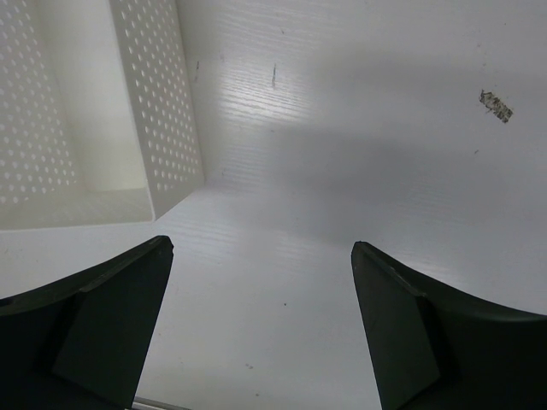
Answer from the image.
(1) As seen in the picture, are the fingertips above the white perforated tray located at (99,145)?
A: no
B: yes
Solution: A: no
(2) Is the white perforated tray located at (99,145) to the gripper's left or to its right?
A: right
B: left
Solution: B: left
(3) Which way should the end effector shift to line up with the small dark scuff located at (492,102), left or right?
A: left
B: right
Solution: B: right
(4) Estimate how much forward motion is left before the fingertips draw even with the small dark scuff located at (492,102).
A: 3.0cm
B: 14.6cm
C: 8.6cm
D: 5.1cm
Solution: B: 14.6cm
